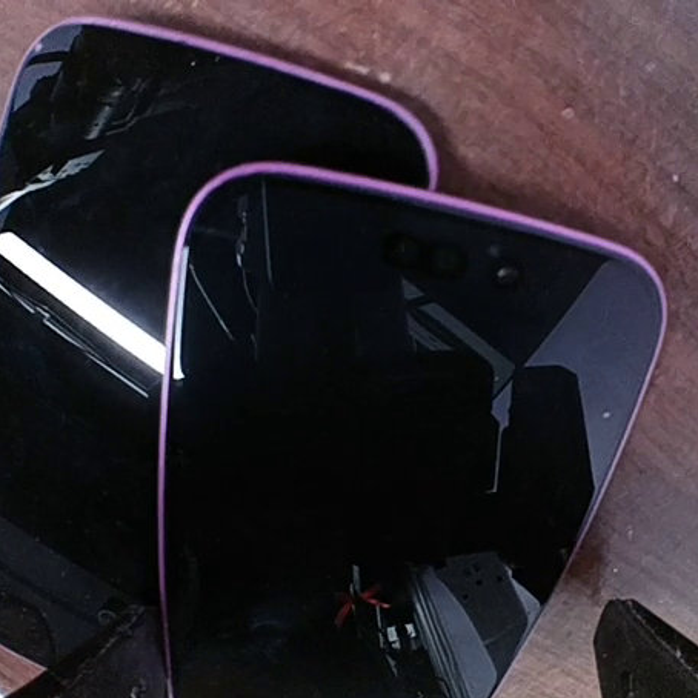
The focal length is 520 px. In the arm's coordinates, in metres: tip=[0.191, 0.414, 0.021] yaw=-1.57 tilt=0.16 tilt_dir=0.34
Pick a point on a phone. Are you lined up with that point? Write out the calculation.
Phone: pixel (406, 388)
Where the gripper would land: (384, 636)
Error right in the image ≈ 0.004 m
Error up in the image ≈ 0.052 m
Image right, in the arm's axes = (cos(yaw), sin(yaw)) = (cos(-1.57), sin(-1.57)) = (0.001, -1.000)
Image up, in the arm's axes = (-sin(yaw), cos(yaw)) = (1.000, 0.001)
Move = error right * image right + error up * image up = 0.004 * (0.001, -1.000) + 0.052 * (1.000, 0.001) = (0.052, -0.004) m
New position = tip + move = (0.191, 0.414) + (0.052, -0.004) = (0.243, 0.410) m
Length of the move = sqrt(0.052^2 + (-0.004)^2) = 0.052 m
Lined up (within 0.02 m)? 0.052 >= 0.02, so no
